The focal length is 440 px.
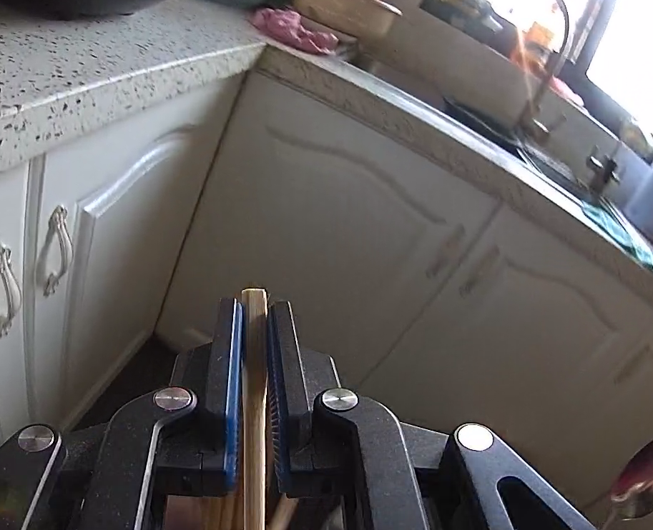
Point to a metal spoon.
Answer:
(650, 472)

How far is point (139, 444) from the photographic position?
0.066 meters

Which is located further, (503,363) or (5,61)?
(503,363)

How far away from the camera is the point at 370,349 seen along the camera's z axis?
2.861ft

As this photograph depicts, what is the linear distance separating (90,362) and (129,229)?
0.271 metres

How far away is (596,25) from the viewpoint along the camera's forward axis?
1016 millimetres

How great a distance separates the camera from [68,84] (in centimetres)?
23.0

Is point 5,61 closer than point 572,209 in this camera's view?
Yes

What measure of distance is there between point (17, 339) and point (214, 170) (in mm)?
467

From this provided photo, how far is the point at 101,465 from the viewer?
0.060 metres

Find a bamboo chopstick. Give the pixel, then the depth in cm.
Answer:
[254, 458], 11.3 cm

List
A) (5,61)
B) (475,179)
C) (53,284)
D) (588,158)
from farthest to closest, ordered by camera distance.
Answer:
1. (588,158)
2. (475,179)
3. (53,284)
4. (5,61)

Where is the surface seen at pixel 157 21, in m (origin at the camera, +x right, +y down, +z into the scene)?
(-0.196, -0.293, 0.443)

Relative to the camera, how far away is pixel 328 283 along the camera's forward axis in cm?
80.9

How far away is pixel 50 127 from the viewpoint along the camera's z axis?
8.81 inches

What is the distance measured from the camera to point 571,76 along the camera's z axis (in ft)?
3.604

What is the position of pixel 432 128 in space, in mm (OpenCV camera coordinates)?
(157, -191, 602)

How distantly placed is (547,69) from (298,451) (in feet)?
3.752

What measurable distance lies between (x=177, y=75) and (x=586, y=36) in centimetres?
127.3
